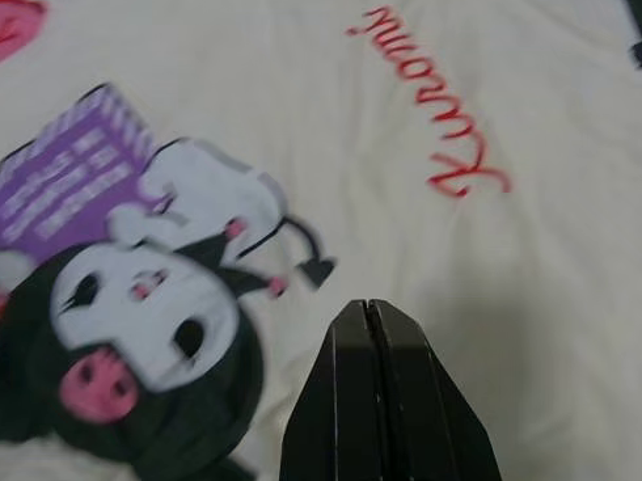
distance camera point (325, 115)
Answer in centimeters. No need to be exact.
32 cm

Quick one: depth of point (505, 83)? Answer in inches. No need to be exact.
12 in

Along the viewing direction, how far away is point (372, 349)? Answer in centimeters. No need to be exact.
9 cm

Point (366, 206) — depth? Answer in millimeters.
295 mm

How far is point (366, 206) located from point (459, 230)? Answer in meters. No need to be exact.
0.05 m

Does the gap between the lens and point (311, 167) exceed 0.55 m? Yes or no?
no

